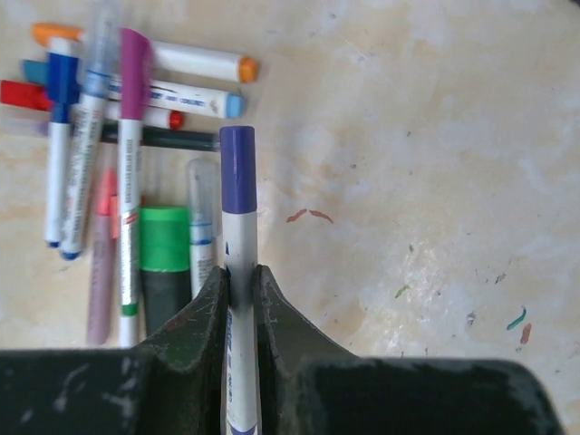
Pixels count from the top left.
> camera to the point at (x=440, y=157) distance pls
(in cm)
18.9 centimetres, roughly.
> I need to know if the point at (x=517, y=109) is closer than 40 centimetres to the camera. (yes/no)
Yes.
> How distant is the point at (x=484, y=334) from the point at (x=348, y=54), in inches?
About 5.9 inches.
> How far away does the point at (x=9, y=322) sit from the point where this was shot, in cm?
22.8 centimetres, roughly.
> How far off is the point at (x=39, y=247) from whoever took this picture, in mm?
It's roughly 219 millimetres from the lens.
